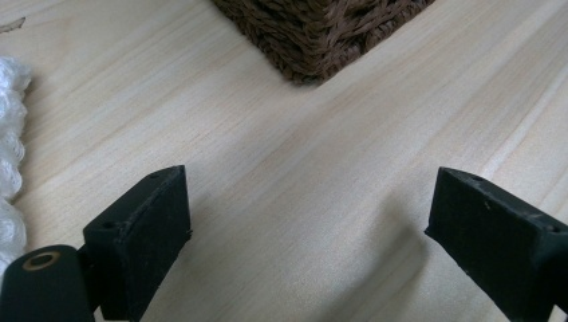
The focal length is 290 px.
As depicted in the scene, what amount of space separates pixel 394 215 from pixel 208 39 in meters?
0.109

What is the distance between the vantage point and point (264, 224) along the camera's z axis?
0.103m

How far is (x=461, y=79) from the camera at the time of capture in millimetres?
131

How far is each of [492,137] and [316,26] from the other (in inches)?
3.43

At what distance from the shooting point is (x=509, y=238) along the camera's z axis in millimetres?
64

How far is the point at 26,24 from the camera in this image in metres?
0.128

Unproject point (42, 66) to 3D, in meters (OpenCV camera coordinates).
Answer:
(-0.101, -0.040, 0.121)

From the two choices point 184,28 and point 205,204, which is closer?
point 205,204

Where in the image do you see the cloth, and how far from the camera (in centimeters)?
(11,141), 10.9 centimeters

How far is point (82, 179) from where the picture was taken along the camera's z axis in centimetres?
10.5

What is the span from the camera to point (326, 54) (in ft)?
0.379

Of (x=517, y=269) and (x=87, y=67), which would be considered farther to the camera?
(x=87, y=67)

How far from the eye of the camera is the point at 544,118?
0.126m

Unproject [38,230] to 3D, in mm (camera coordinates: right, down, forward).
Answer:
(-84, 23, 98)

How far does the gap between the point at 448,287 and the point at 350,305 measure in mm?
35

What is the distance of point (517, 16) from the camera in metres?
0.147

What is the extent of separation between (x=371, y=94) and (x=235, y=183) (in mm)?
69
